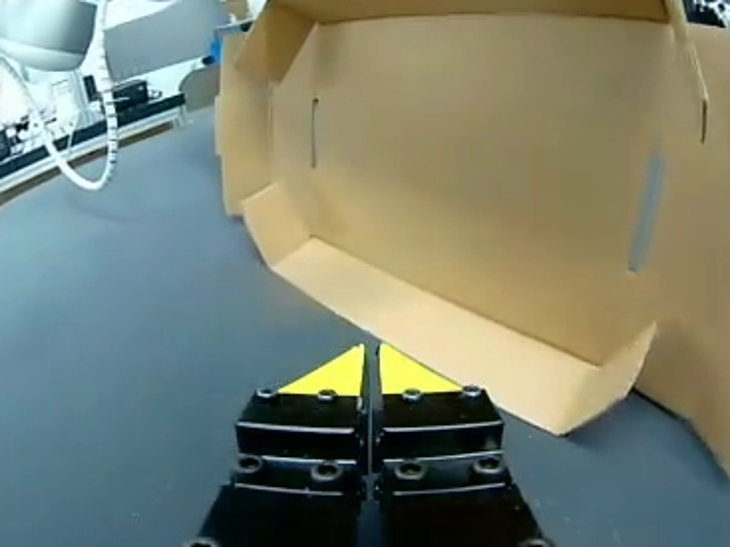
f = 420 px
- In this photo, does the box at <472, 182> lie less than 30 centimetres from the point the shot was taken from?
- Yes.
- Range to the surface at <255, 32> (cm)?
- 19.8 centimetres.
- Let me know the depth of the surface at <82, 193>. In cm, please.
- 42.9 centimetres.
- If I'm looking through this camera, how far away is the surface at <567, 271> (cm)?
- 15.4 centimetres.
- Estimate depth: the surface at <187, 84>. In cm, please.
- 145.9 centimetres.
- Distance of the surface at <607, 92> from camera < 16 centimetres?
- Yes.
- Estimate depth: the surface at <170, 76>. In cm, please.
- 213.8 centimetres.
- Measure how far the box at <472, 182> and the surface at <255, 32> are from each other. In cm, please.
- 14.4 centimetres.
